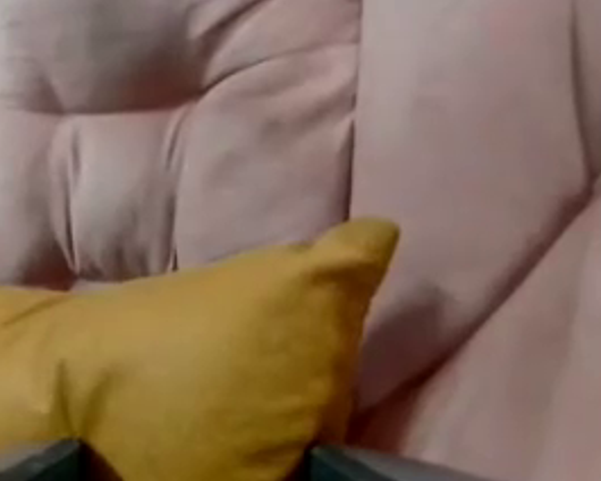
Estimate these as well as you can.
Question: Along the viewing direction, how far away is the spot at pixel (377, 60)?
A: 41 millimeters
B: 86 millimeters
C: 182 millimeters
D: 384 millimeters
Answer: C

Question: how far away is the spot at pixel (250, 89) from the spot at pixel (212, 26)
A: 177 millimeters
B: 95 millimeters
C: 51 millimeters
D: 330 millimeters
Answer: C

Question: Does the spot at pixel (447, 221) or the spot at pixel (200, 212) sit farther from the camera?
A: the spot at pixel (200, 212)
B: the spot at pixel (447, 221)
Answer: A

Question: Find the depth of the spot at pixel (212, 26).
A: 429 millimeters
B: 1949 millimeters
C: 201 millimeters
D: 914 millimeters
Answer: C

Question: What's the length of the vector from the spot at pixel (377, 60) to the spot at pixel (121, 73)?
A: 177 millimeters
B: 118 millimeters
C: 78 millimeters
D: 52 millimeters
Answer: A

